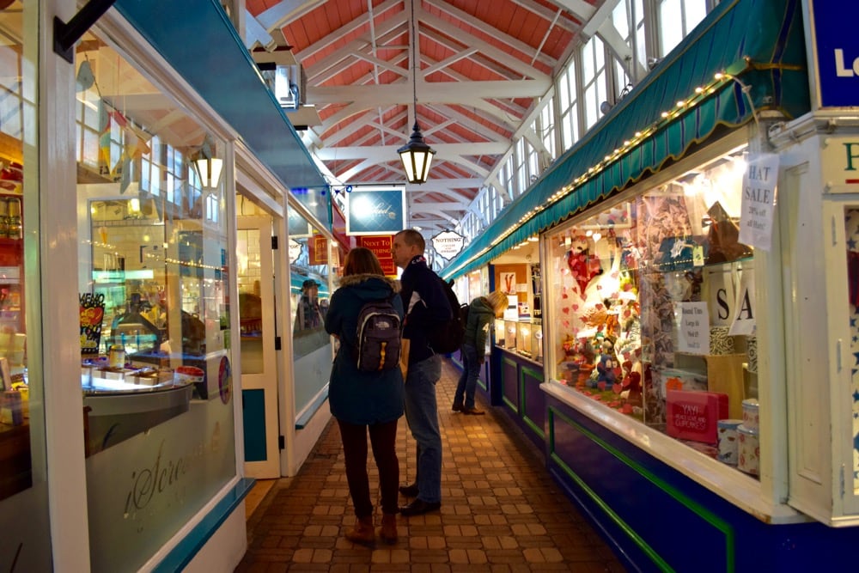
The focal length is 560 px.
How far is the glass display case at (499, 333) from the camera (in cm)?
758.8
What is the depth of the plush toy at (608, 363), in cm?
411.3
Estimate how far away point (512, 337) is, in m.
6.936
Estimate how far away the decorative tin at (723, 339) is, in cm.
270.7
